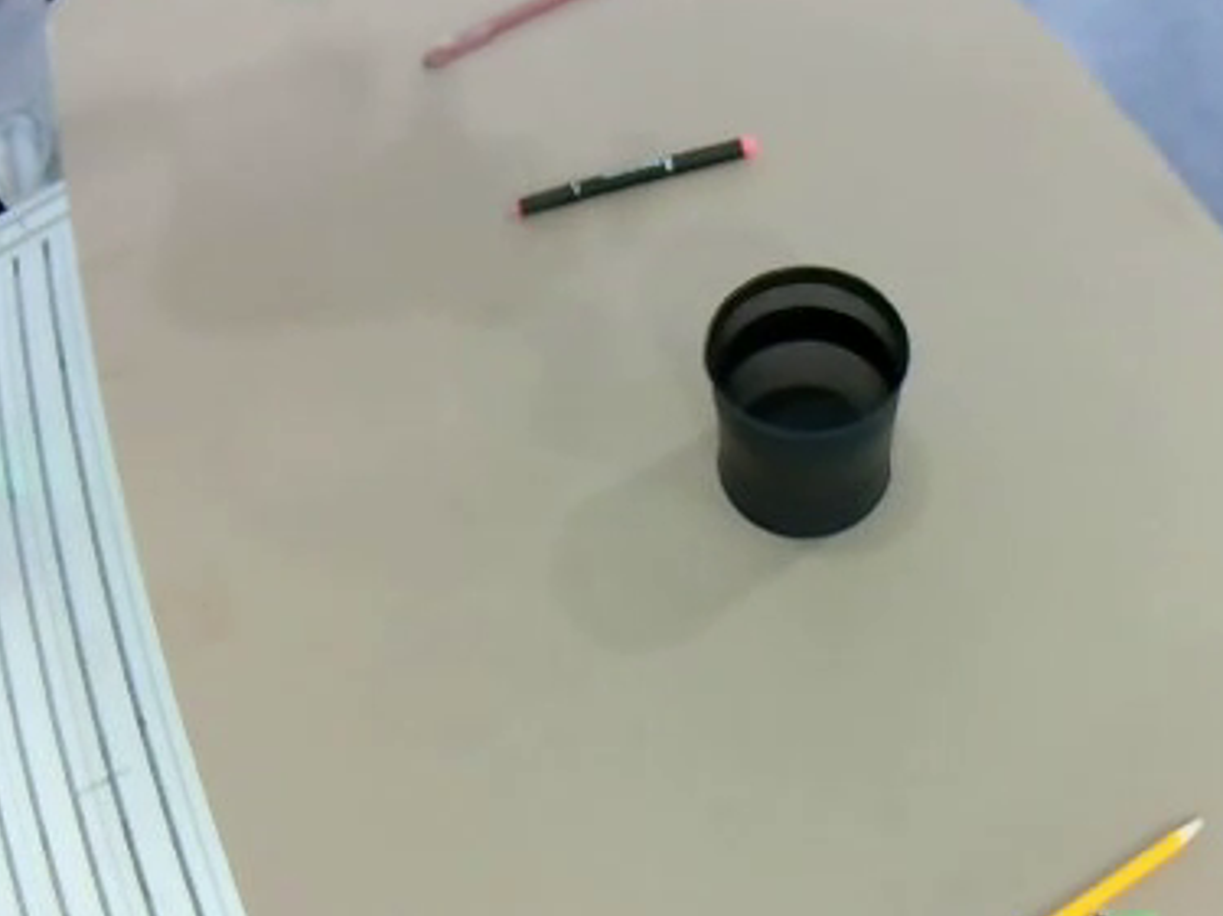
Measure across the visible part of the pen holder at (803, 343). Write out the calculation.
True size ≈ 11.9 cm
Opposite edges: (807, 268), (807, 536)
Apparent size = 536 - 268 = 268 px
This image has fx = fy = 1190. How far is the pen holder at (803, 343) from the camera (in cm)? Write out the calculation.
Distance from the camera = focal length · true size / apparent size = 1190 · 11.9 / 268 = 52.8 cm
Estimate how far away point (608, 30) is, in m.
0.67
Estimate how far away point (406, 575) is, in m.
0.55
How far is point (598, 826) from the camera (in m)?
0.50
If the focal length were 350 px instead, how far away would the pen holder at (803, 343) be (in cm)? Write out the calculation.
Distance from the camera = focal length · true size / apparent size = 350 · 11.9 / 268 = 15.5 cm
